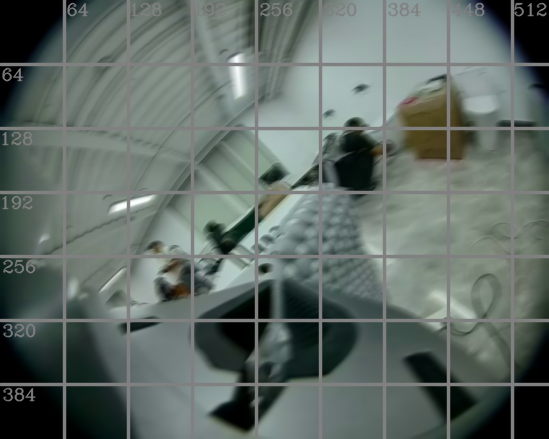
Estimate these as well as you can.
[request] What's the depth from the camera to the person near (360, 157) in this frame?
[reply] I'd estimate 1.13 meters.
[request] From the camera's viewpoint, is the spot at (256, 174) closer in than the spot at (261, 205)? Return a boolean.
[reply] false
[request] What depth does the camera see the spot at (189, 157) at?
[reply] The depth is 3.10 meters.
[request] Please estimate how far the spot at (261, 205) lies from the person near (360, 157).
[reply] Approximately 2.44 meters.
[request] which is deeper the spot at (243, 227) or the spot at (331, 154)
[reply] Farther: the spot at (243, 227)
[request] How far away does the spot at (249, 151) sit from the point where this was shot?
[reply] About 3.61 meters from the camera.
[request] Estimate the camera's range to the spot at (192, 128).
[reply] 2.32 meters or so.
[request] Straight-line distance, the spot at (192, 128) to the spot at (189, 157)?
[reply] Best guess: 1.00 meters.
